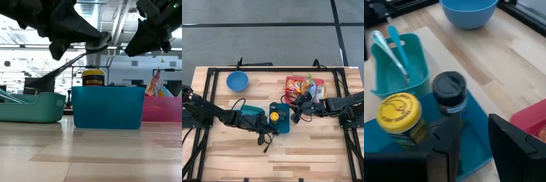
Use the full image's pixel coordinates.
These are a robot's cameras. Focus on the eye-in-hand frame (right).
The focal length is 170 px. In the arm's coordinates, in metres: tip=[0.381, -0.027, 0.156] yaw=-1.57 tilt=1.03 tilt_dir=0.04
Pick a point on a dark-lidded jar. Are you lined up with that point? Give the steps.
Dark-lidded jar: pixel (449, 89)
Where the gripper would land, going straight down: (474, 175)
Gap right in the image ~ -0.028 m
Gap up in the image ~ 0.076 m
Image right, in the arm's axes = (cos(yaw), sin(yaw)) = (cos(-1.57), sin(-1.57)) = (0.001, -1.000)
Image up, in the arm's axes = (-sin(yaw), cos(yaw)) = (1.000, 0.001)
Move = gap right * image right + gap up * image up = -0.028 * (0.001, -1.000) + 0.076 * (1.000, 0.001) = (0.076, 0.028) m
Target = tip + move = (0.381, -0.027) + (0.076, 0.028) = (0.457, 0.001) m
Length of the move = sqrt(0.076**2 + 0.028**2) = 0.081 m
Lined up (within 0.02 m)? 0.081 >= 0.02, so no
